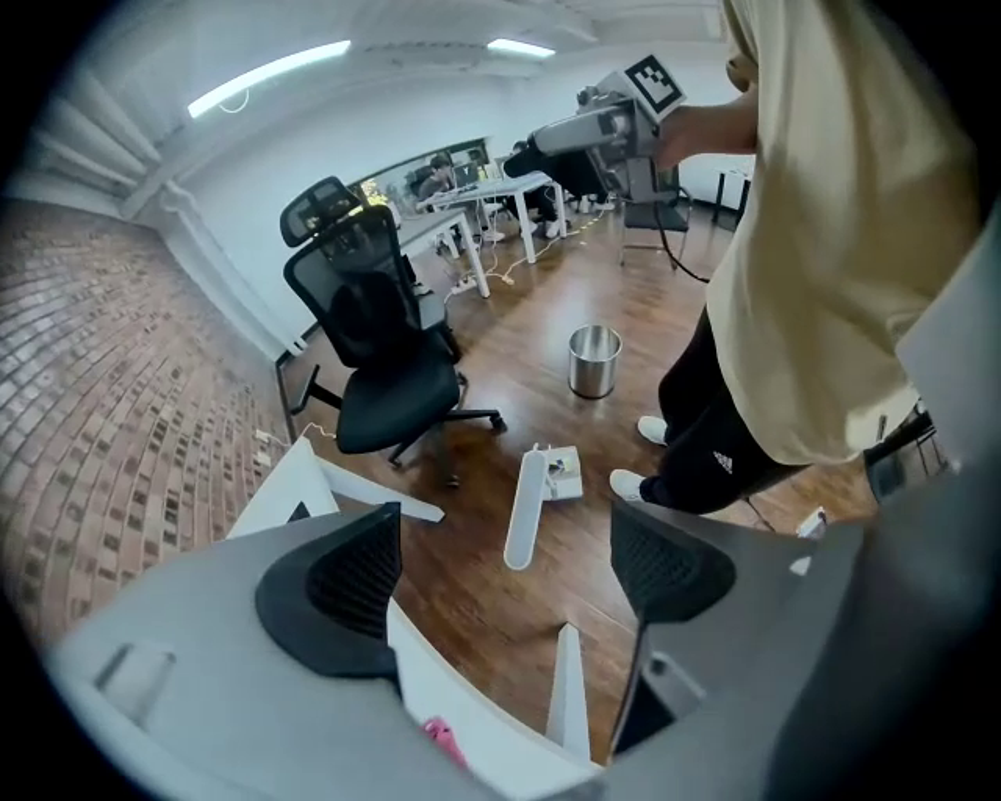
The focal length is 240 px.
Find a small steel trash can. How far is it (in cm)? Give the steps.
Location: (596, 346)
Opposite edges: (595, 326), (595, 398)
Size in the image = 398 − 326 = 72 px
Real size ≈ 35.4 cm
Distance = focal length × real size / size in the image = 240 × 35.4 / 72 = 118.0 cm
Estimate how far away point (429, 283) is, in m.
2.419
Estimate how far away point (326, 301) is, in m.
0.801
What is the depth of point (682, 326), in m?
1.285
